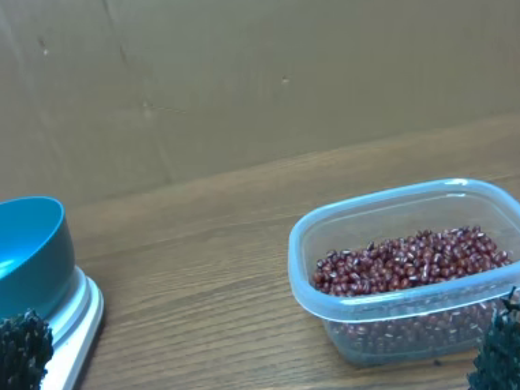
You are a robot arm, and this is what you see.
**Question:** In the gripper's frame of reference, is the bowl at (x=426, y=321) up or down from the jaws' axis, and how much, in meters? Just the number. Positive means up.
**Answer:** -0.116

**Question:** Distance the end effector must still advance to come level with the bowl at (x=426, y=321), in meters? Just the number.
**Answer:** 0.131

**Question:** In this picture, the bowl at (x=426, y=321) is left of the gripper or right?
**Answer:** right

